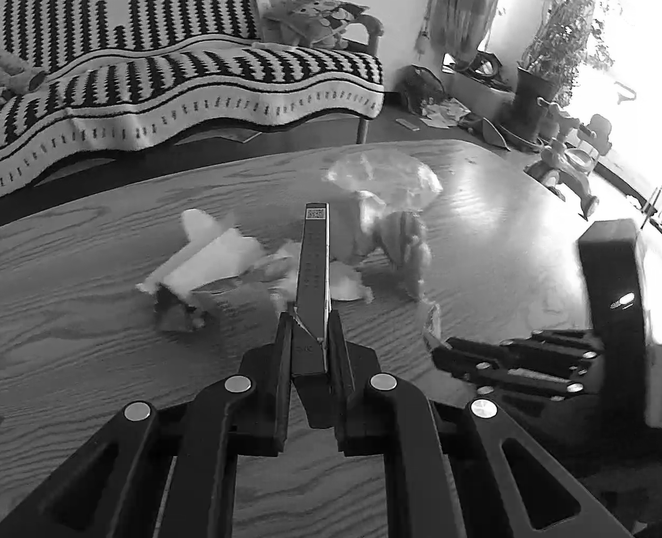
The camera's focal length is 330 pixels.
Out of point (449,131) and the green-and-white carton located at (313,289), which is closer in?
The green-and-white carton located at (313,289)
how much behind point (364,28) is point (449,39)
~78.2 cm
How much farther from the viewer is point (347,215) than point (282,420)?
~19.3 cm
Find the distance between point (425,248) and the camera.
~27.2 cm
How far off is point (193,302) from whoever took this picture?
~22.1 cm
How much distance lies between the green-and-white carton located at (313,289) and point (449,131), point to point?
~224.2 cm
